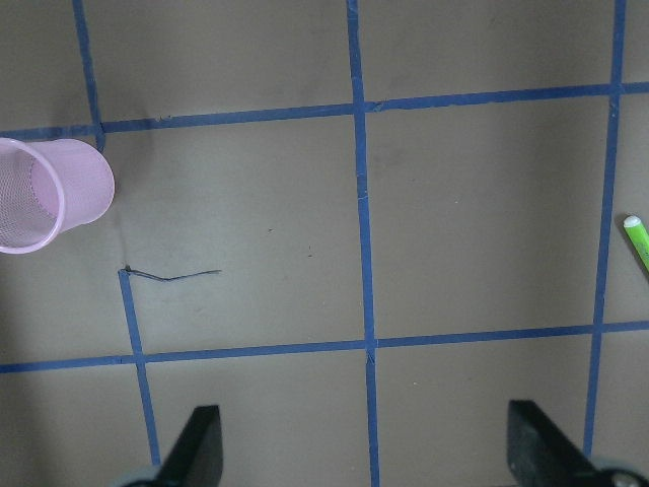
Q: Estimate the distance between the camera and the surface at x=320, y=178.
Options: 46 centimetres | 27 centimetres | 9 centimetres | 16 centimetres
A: 46 centimetres
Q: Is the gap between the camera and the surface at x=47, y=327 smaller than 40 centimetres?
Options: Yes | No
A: No
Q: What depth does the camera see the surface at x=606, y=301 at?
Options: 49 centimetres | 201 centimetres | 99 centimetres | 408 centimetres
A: 49 centimetres
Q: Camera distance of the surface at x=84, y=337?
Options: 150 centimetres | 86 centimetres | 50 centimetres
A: 50 centimetres
